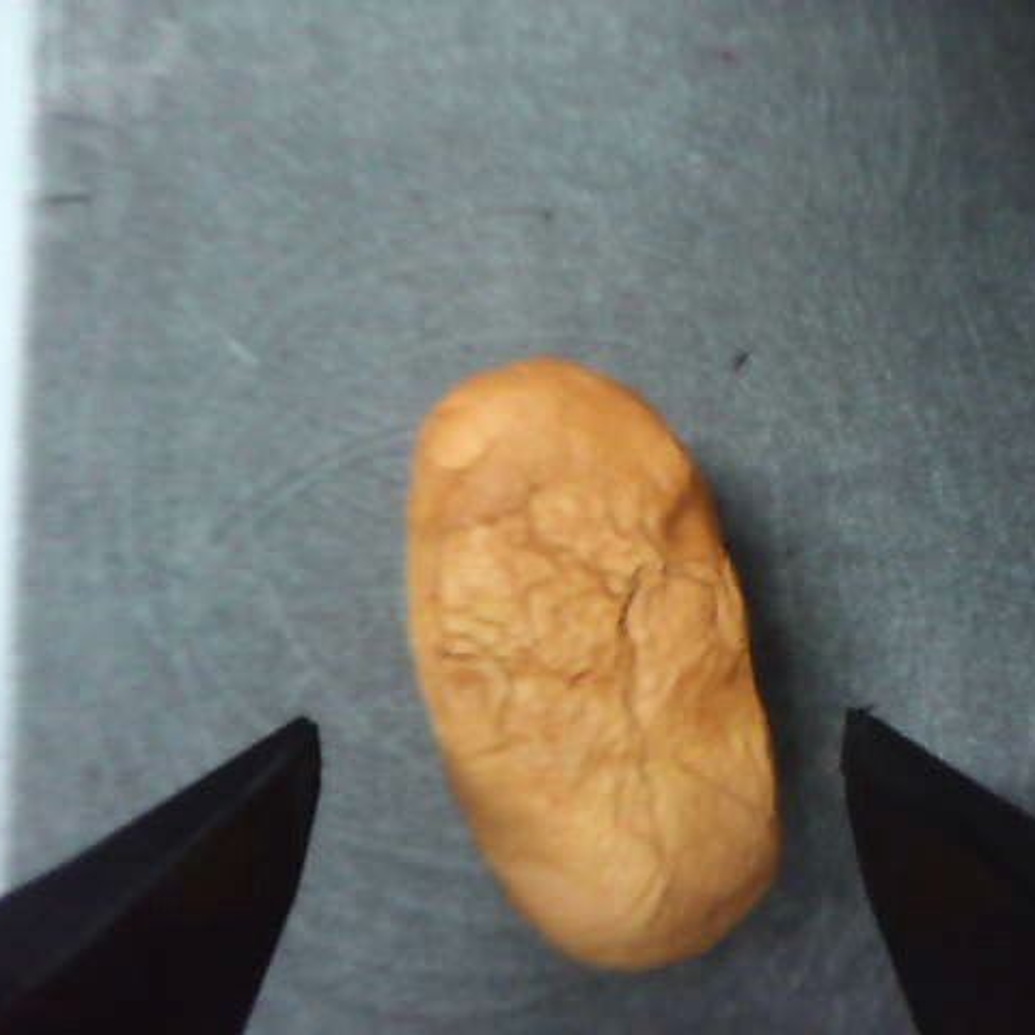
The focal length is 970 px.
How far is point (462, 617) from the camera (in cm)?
14.1
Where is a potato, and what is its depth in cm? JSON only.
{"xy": [589, 667], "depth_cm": 13.7}
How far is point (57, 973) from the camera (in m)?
0.071
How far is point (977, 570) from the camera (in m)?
0.184
